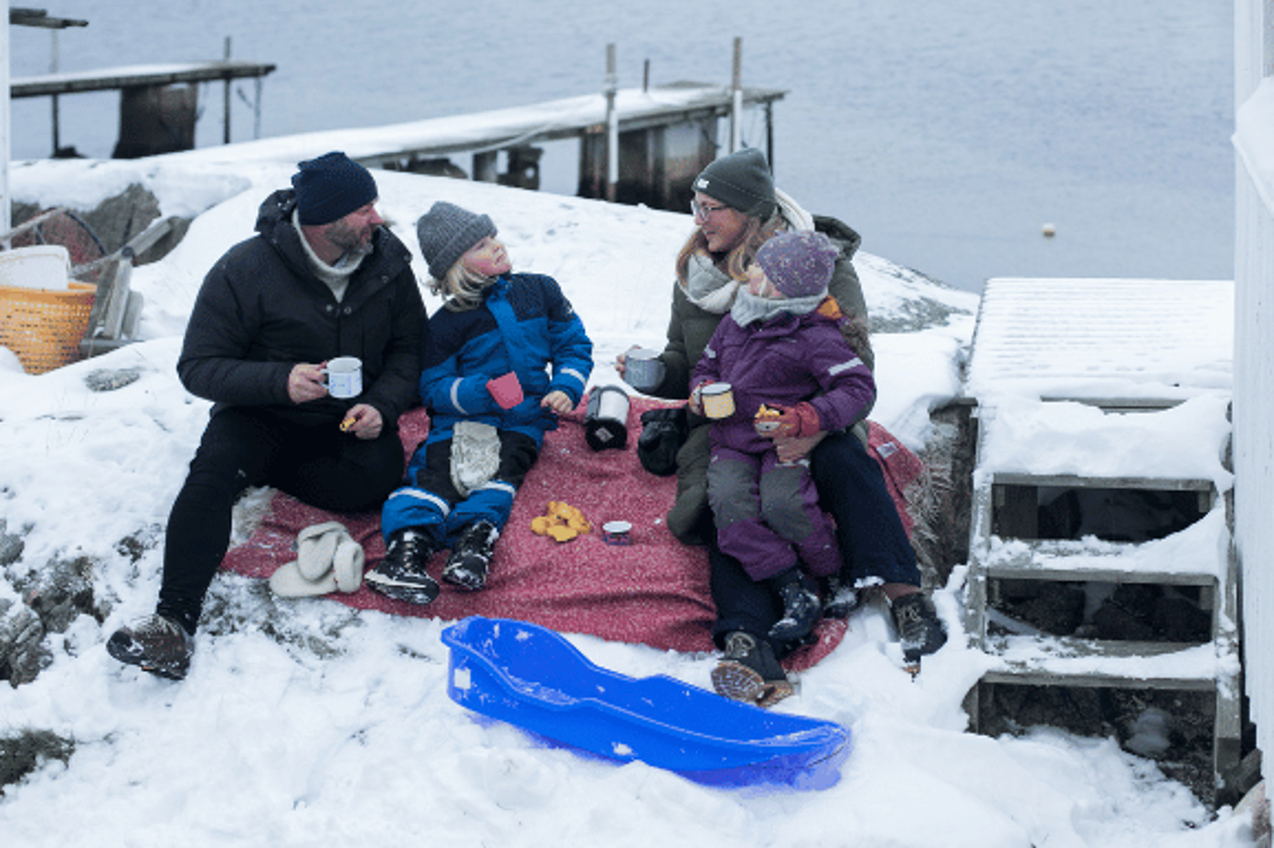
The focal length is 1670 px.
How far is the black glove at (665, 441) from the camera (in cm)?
543.0
